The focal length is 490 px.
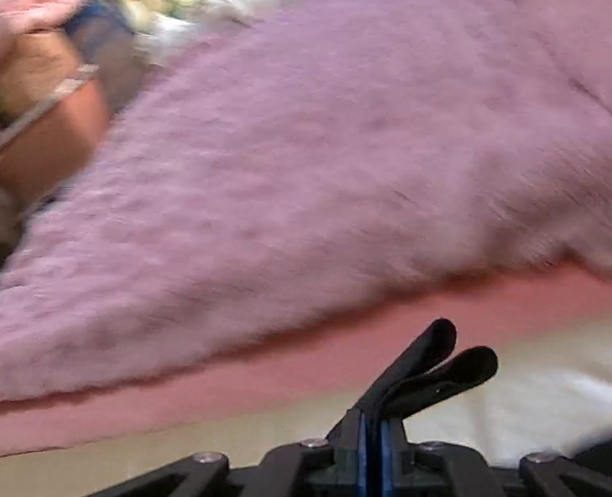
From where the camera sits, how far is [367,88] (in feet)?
2.83

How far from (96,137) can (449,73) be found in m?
1.67

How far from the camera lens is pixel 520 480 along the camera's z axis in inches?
3.04

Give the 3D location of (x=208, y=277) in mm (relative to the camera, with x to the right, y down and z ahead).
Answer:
(-110, 31, 545)

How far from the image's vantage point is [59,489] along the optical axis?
554 millimetres

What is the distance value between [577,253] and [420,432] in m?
0.23

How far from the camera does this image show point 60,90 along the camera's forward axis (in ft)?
5.76

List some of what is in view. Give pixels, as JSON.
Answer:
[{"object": "pants", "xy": [458, 373]}]

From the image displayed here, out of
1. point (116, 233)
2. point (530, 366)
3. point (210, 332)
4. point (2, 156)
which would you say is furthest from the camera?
point (2, 156)

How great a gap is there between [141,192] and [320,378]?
0.61 m

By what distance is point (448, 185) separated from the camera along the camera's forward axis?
1.580 feet

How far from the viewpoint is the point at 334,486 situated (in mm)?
88

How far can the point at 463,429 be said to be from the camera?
37.9 centimetres

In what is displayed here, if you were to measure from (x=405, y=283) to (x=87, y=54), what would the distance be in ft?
6.96

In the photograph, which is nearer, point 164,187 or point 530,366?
point 530,366

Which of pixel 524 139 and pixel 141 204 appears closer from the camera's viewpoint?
pixel 524 139

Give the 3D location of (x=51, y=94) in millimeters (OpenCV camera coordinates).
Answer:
(-1040, -637, 1740)

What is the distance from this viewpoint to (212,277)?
21.39 inches
